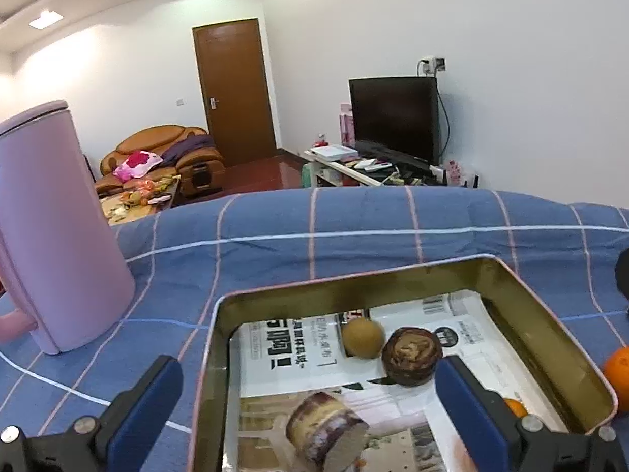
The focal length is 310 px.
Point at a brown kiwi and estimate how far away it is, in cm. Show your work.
Pixel: (363, 338)
Endpoints: (341, 338), (385, 338)
Size in the image = 385 − 341 = 44 px
Real size ≈ 2.9 cm
Depth = focal length × real size / size in the image = 310 × 2.9 / 44 = 20.4 cm
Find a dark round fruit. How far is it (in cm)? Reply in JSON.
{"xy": [412, 356], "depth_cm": 16.5}
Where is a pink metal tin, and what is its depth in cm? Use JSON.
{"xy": [550, 324], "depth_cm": 14.1}
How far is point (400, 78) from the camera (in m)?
1.307
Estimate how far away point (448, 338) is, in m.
0.199
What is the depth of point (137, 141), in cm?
301.7
